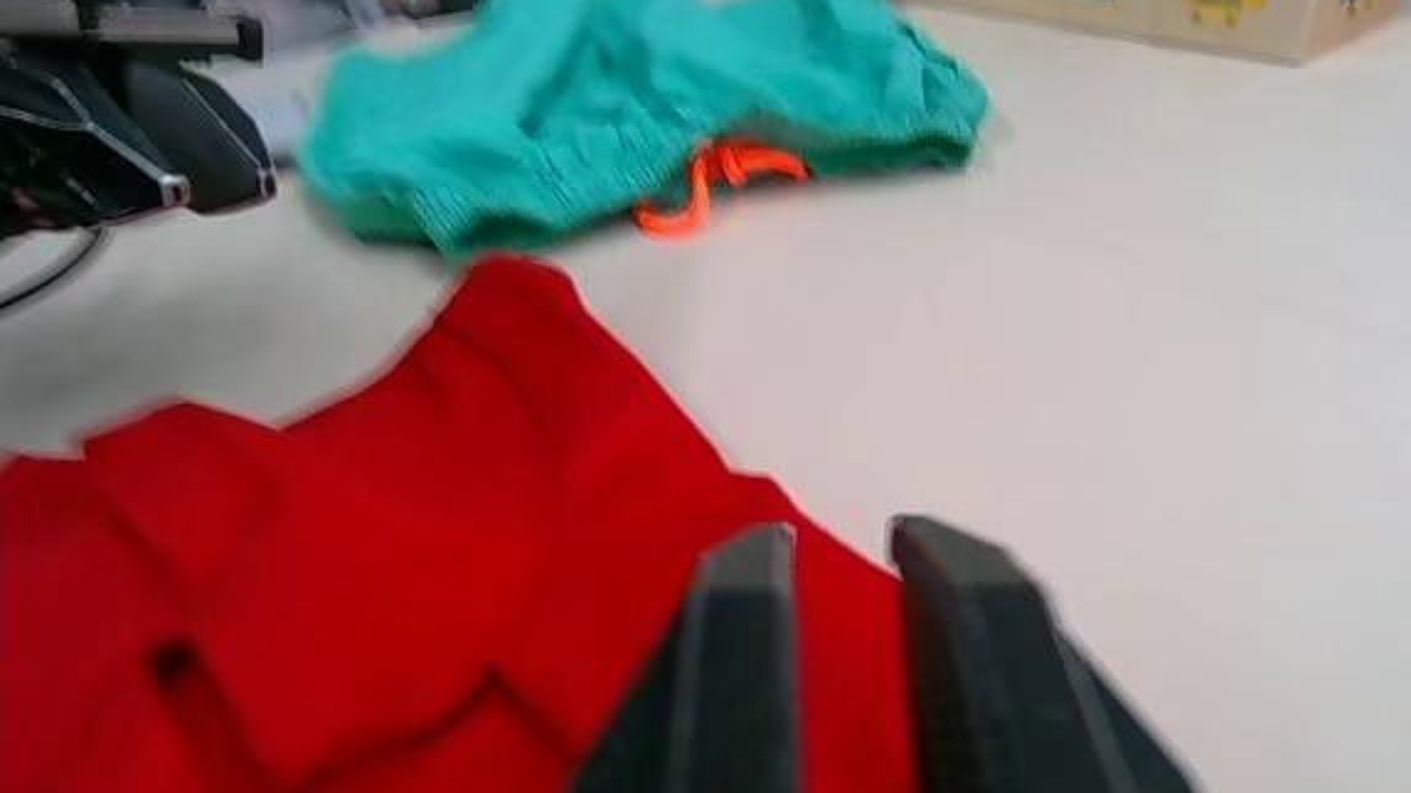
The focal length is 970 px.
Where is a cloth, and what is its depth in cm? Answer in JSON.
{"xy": [609, 82], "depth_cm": 46.7}
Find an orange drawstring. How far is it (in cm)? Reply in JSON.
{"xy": [735, 161], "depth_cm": 37.3}
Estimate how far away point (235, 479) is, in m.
0.207
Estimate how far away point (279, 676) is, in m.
0.167
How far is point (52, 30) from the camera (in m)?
0.189
